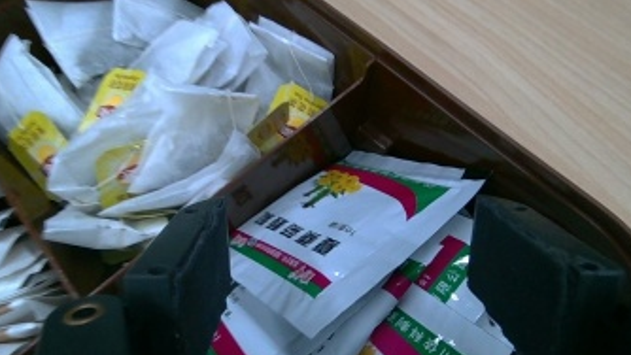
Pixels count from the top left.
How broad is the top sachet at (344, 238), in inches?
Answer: I'd say 3.0 inches.
